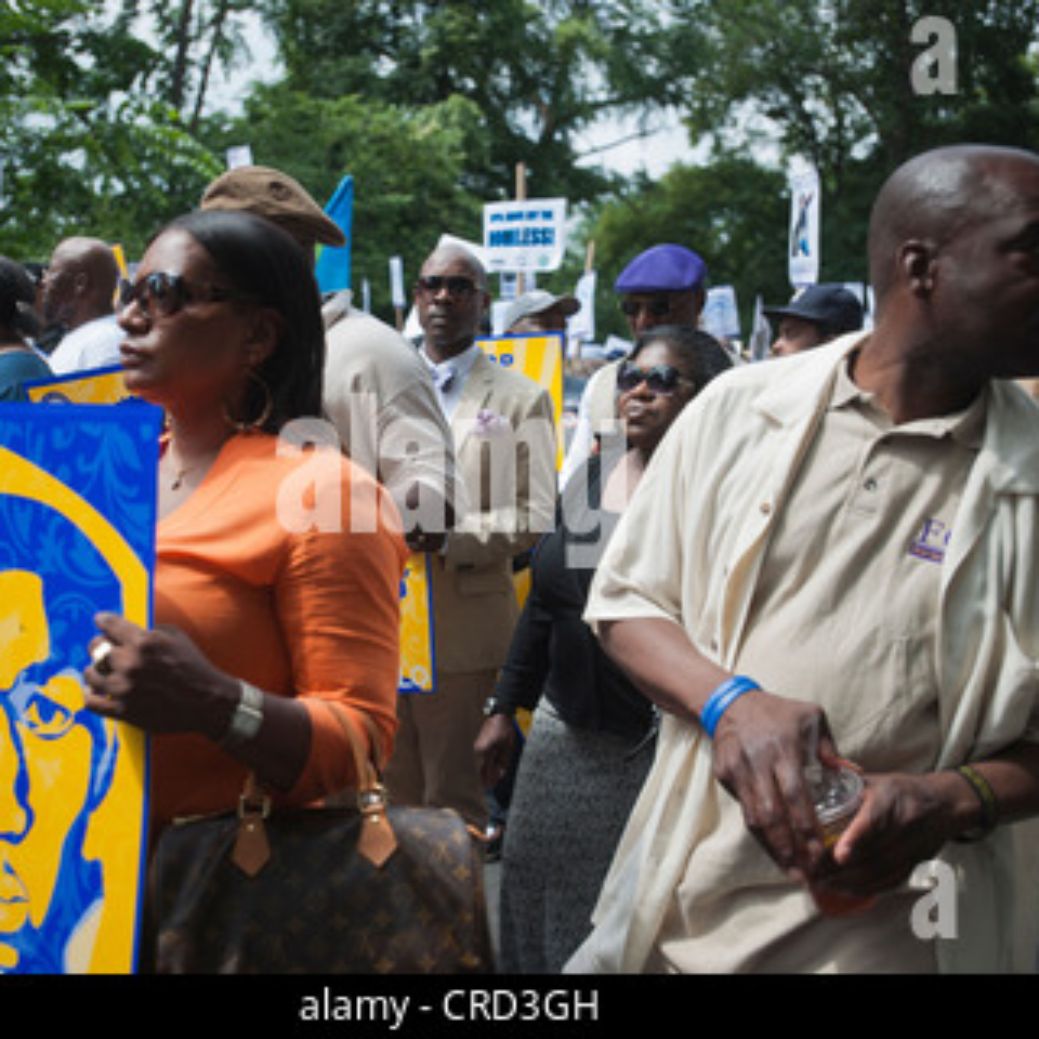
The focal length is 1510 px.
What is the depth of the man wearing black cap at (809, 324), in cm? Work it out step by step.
Edges: (771, 341), (863, 305)
Actual span: about 40.4 cm
Apparent span = sqrt((863 - 771)^2 + (341 - 305)^2) = 99 px
Distance from the camera = focal length * actual span / apparent span = 1510 * 40.4 / 99 = 616.2 cm
